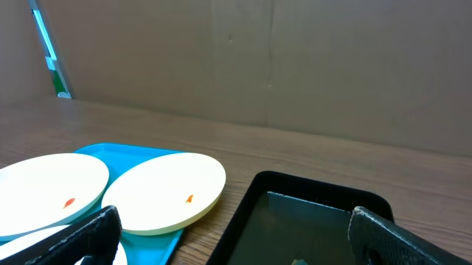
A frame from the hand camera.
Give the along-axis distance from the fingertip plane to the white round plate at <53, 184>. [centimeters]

25.1

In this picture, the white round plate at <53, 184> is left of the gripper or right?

left

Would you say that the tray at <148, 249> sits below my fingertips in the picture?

yes

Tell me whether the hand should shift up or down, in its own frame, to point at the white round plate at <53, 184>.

down

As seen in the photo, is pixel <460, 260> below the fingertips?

yes

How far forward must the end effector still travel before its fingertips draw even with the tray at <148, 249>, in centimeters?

13.3

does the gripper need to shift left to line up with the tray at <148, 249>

yes

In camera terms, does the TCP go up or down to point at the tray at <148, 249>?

down

